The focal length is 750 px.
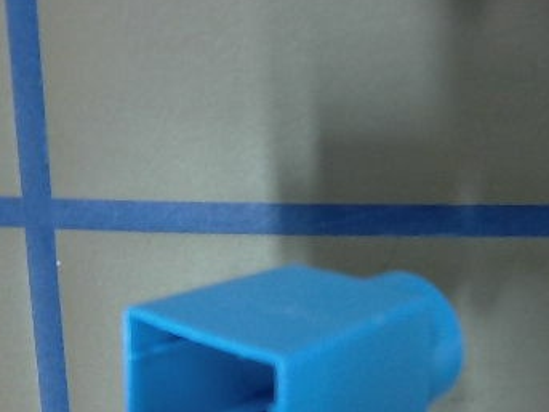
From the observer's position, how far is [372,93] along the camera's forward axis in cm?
21.9

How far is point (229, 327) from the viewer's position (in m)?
0.13

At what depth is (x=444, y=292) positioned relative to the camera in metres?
0.23

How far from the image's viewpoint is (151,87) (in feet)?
0.77

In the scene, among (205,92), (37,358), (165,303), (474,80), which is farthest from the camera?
(37,358)

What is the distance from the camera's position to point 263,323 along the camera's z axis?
5.04 inches

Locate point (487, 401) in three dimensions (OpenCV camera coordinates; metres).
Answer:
(0.068, 0.063, 0.233)

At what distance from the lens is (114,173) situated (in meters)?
0.25

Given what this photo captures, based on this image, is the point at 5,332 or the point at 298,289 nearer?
the point at 298,289

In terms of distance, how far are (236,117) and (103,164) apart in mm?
47

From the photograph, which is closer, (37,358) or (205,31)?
(205,31)

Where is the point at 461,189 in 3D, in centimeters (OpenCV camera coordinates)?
(5.6, -0.5, 21.9)

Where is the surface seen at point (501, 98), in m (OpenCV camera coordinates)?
(0.065, -0.031, 0.209)

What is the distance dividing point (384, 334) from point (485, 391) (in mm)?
122

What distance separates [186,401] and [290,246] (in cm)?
9.8

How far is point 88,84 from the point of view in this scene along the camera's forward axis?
0.24 meters

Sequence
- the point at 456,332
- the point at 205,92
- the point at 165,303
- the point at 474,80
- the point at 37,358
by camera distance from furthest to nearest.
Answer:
1. the point at 37,358
2. the point at 205,92
3. the point at 474,80
4. the point at 456,332
5. the point at 165,303

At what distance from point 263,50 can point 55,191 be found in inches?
3.28

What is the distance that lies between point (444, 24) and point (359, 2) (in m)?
0.03

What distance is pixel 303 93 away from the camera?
22.4 centimetres

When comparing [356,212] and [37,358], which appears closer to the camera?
[356,212]

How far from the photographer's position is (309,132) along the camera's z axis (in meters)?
0.23

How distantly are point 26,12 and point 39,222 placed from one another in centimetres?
6.6
